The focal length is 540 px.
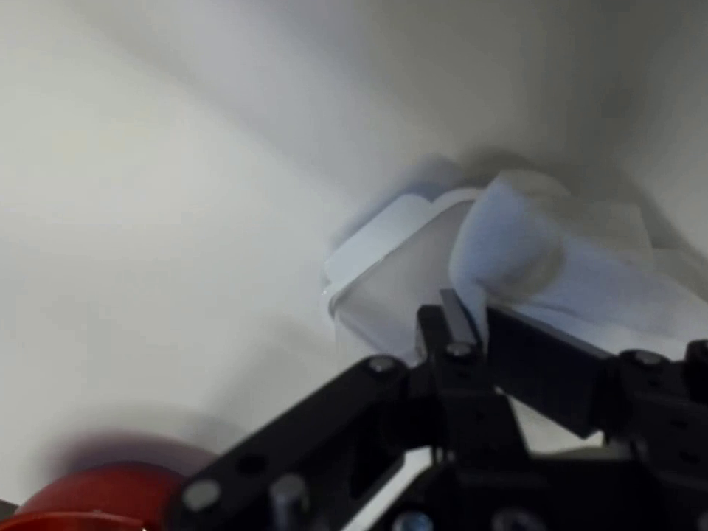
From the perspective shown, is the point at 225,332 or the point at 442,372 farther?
the point at 225,332

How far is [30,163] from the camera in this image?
0.768 feet

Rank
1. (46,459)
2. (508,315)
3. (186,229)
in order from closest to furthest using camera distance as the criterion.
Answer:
(508,315) → (186,229) → (46,459)

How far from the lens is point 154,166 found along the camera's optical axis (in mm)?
233

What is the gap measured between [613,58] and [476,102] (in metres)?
0.053

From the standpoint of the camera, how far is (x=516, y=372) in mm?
139

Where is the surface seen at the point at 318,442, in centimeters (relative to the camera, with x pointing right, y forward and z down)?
(-0.6, 9.6, 3.1)

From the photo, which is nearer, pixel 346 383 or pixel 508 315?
pixel 346 383

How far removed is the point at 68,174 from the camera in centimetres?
23.7

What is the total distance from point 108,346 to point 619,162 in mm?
273

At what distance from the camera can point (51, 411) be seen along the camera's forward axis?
335 mm

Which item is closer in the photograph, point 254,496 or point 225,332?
point 254,496

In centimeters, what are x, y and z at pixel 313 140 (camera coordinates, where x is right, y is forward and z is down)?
(-1.7, 22.4, -5.2)

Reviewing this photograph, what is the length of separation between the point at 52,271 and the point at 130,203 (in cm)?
6.2

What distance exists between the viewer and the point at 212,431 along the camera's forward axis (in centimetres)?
34.4

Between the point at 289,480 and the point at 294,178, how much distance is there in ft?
0.540

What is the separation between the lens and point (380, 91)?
0.211m

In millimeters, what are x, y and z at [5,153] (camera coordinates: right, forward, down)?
(-146, 232, -47)

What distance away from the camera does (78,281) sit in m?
0.272

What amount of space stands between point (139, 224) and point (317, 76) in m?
0.109

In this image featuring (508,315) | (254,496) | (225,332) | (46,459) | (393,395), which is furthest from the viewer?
(46,459)

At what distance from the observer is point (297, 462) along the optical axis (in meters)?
0.091
